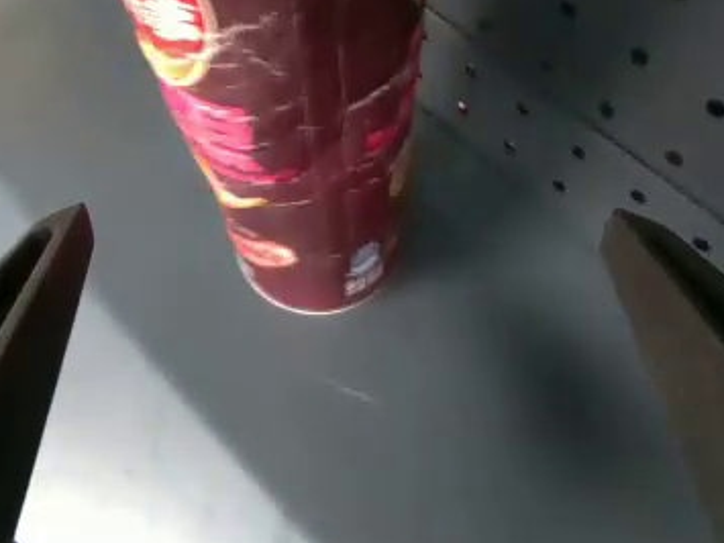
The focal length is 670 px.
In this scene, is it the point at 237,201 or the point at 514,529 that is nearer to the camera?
the point at 237,201

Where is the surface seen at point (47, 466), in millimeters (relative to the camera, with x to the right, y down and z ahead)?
(-120, 75, 248)

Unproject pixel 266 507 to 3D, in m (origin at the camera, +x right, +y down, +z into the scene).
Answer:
(-0.036, 0.086, 0.246)

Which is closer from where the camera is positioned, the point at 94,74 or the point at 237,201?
the point at 237,201

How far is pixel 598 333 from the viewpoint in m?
0.270

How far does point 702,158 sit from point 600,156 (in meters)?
0.038

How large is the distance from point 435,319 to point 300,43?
161 millimetres

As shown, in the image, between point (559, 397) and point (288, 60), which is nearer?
point (288, 60)

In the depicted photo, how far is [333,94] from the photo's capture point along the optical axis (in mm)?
146

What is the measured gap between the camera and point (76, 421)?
0.836ft

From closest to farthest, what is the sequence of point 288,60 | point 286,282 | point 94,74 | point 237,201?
point 288,60 → point 237,201 → point 286,282 → point 94,74

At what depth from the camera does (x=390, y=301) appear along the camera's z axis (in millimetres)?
275

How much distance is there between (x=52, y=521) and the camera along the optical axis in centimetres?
24.1

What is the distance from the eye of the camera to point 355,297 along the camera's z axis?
0.856 ft

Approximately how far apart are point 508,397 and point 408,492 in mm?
53

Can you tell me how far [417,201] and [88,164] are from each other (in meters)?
0.151

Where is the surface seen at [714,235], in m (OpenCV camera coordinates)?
(0.112, -0.012, 0.223)

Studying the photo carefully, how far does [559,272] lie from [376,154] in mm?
132

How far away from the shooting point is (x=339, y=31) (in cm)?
13.1

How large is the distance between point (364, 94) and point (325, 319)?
0.444 feet

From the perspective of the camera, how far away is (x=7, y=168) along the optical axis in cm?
29.6

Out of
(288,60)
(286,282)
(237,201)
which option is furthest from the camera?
(286,282)

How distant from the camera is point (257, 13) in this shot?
12.1cm
